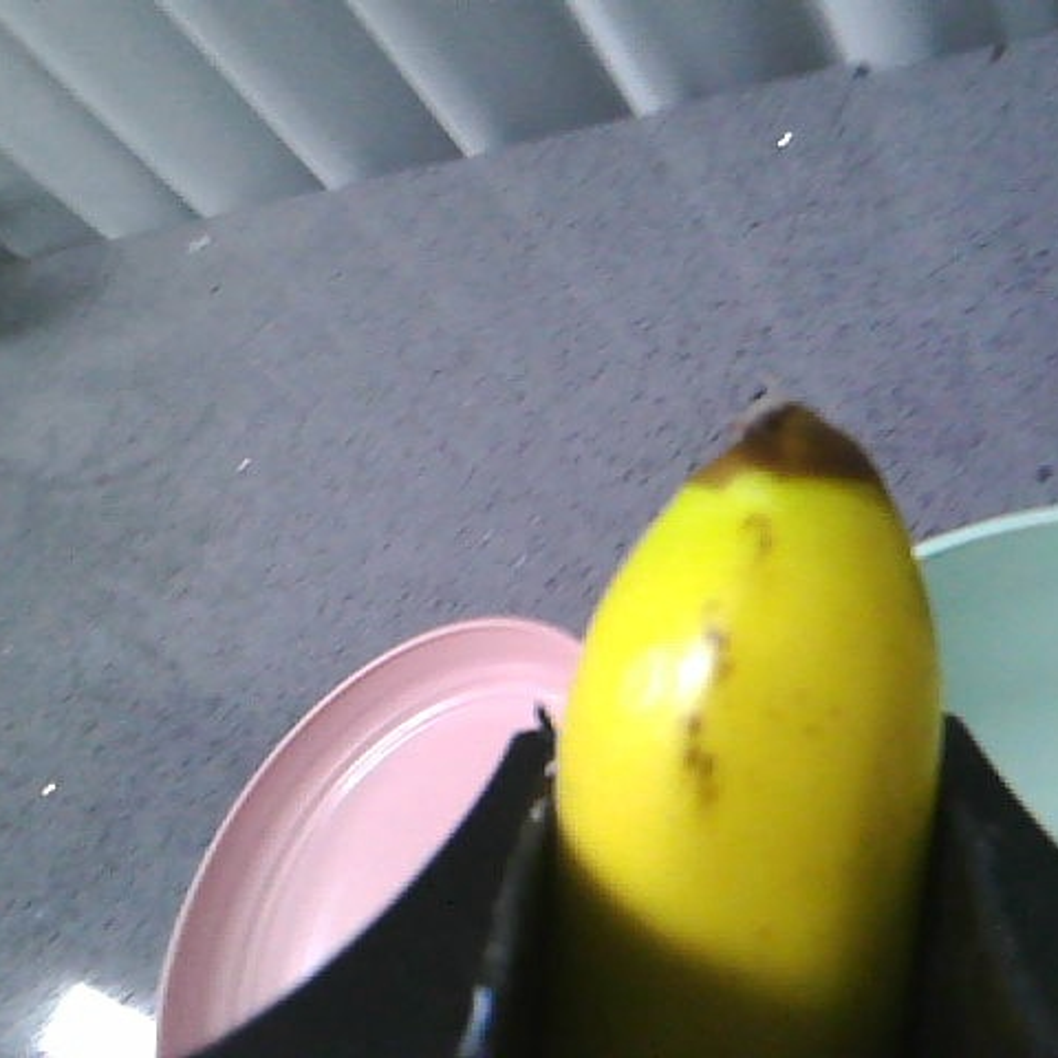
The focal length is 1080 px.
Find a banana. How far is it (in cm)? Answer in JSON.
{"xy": [750, 750], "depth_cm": 7.9}
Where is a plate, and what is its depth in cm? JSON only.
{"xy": [318, 847], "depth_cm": 40.5}
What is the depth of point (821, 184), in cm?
50.2
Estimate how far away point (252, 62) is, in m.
0.705
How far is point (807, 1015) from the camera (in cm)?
6.5
